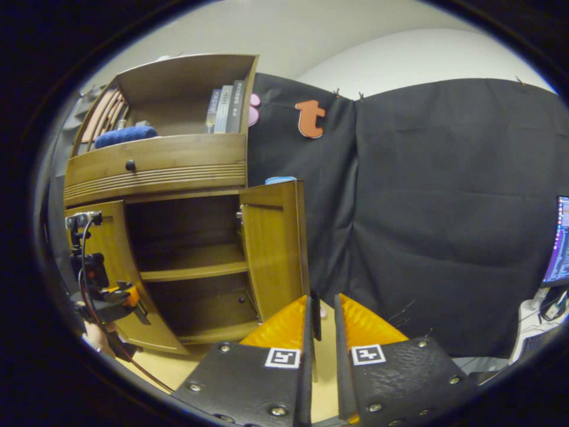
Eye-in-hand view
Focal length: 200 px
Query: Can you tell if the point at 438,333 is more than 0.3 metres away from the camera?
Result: Yes
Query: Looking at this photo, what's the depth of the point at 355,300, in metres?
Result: I'd estimate 1.003 metres.
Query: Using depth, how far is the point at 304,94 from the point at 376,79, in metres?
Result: About 0.636 metres apart.
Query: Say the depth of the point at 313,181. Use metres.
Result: The depth is 0.922 metres.
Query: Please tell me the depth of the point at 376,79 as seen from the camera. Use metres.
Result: 0.962 metres from the camera.
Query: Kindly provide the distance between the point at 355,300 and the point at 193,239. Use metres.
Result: That's roughly 0.979 metres.
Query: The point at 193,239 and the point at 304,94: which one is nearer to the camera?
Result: The point at 193,239 is closer.
